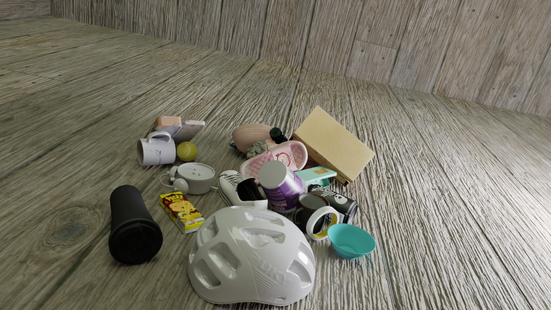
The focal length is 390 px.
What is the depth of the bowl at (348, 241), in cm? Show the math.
Endpoints: (330, 241), (375, 241)
Actual span ≈ 11.2 cm
Span in pixels = 375 - 330 = 45 px
Depth = focal length · actual span / span in pixels = 390 · 11.2 / 45 = 97.1 cm
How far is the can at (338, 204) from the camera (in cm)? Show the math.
Endpoints: (307, 190), (356, 212)
Actual span ≈ 15.1 cm
Span in pixels = √((356 - 307)² + (212 - 190)²) = 54 px
Depth = focal length · actual span / span in pixels = 390 · 15.1 / 54 = 109.1 cm
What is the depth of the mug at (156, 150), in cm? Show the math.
Endpoints: (136, 148), (175, 148)
Actual span ≈ 12.0 cm
Span in pixels = 175 - 136 = 39 px
Depth = focal length · actual span / span in pixels = 390 · 12.0 / 39 = 120.0 cm
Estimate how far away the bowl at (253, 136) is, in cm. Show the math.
Endpoints: (232, 137), (270, 137)
Actual span ≈ 13.5 cm
Span in pixels = 270 - 232 = 38 px
Depth = focal length · actual span / span in pixels = 390 · 13.5 / 38 = 138.6 cm
